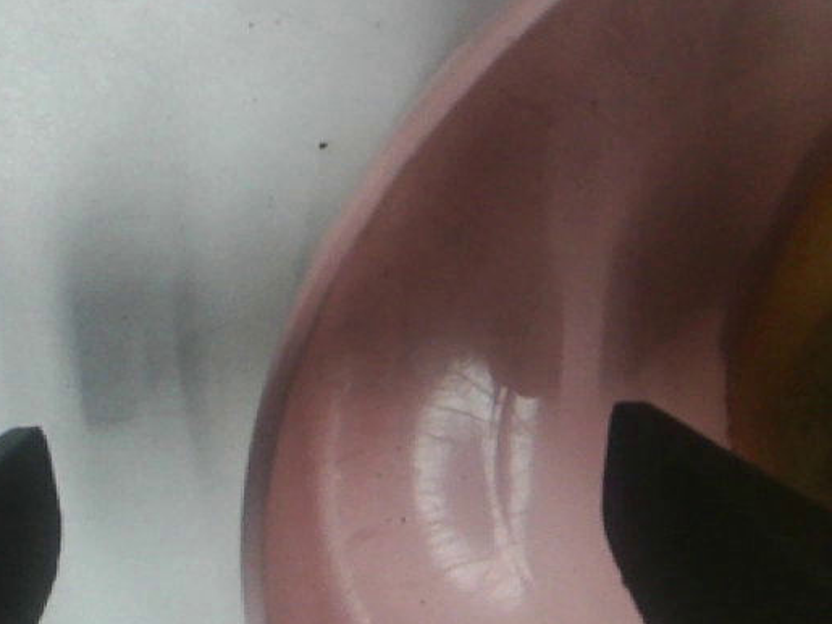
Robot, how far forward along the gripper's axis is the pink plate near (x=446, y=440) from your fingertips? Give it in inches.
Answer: 0.6 in.
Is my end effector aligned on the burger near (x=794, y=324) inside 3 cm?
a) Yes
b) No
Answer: b) No
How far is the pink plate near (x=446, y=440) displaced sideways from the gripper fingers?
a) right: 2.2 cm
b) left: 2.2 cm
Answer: a) right: 2.2 cm
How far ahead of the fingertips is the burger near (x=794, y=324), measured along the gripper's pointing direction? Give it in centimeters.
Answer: 1.1 cm.
